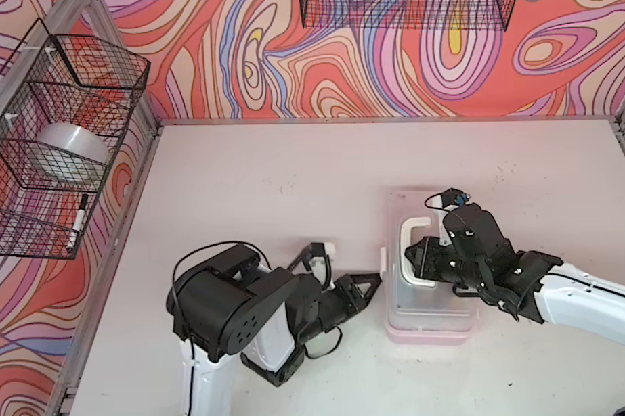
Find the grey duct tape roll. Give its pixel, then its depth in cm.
(80, 141), 75.1 cm
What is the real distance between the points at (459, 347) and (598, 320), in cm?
37.5
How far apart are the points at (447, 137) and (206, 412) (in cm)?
85.1
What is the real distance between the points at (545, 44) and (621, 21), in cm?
16.2
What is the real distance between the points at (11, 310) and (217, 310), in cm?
48.4
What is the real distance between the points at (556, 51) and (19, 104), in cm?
105.4
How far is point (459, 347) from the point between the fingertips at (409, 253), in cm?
18.9
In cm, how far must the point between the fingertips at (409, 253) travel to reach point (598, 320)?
36.8
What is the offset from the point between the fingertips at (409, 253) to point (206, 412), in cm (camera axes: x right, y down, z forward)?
-26.6, 14.5, -26.4
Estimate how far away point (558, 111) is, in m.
1.29
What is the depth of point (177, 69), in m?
1.16
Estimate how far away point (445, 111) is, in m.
1.27
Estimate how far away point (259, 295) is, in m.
0.55
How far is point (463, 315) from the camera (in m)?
0.80
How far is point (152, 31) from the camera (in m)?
1.08
